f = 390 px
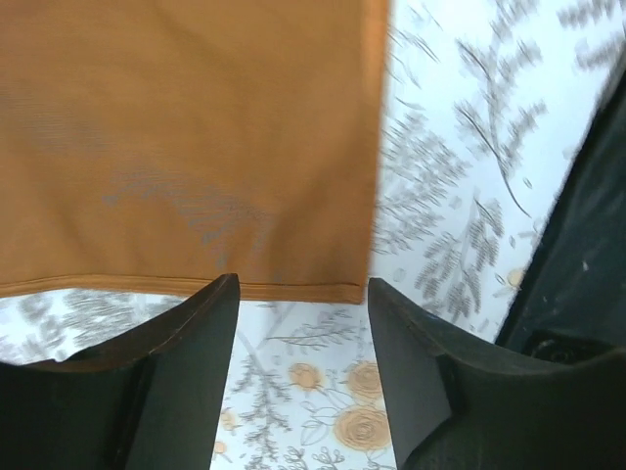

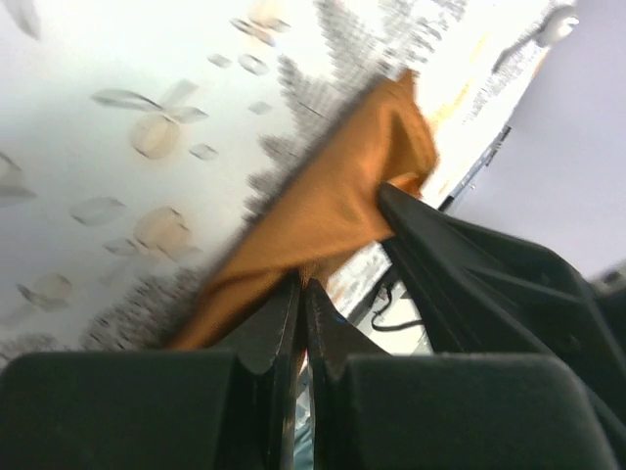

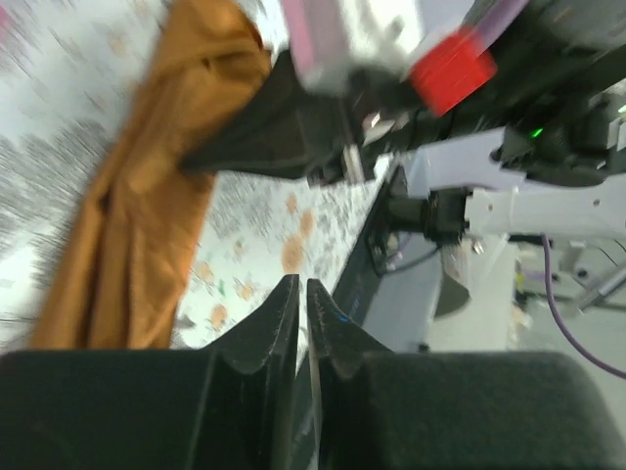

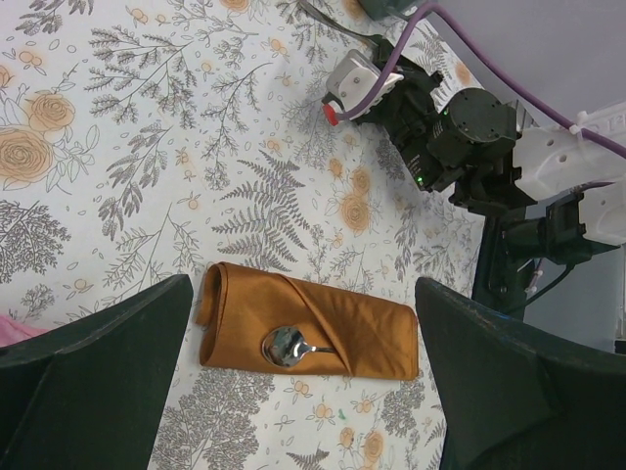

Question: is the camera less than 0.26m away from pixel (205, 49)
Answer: no

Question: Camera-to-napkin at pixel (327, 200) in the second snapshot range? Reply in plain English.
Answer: 0.12m, roughly.

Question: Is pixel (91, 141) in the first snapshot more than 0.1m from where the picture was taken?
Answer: yes

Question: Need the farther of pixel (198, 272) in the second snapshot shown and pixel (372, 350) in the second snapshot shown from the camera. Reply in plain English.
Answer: Pixel (198, 272) in the second snapshot shown sits farther back.

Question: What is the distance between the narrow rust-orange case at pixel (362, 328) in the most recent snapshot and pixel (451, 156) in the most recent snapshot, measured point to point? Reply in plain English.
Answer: Close to 0.19m.

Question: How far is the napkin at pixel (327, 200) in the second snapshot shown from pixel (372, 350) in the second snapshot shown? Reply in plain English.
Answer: That's roughly 0.06m.

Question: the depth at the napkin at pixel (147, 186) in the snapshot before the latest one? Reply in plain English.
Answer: Roughly 0.23m.

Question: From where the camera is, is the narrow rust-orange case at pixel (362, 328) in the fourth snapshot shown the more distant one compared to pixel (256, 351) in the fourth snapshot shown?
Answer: yes

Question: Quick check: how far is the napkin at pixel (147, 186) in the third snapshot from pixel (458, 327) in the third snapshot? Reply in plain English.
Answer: Around 2.45m.

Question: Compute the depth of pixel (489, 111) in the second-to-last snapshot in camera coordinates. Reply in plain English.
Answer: Around 0.21m.

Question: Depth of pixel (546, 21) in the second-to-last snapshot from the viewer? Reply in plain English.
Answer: That's 0.14m.

